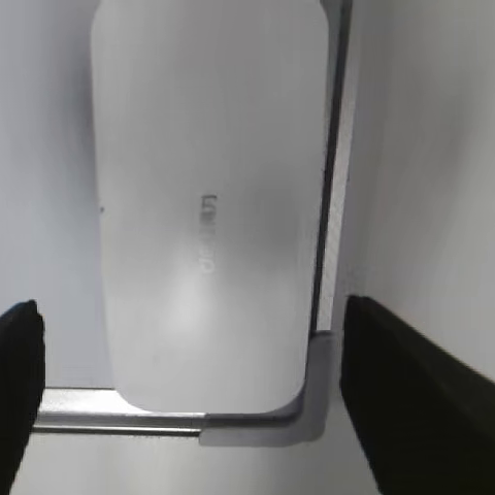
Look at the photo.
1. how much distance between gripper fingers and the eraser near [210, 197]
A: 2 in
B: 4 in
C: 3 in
A
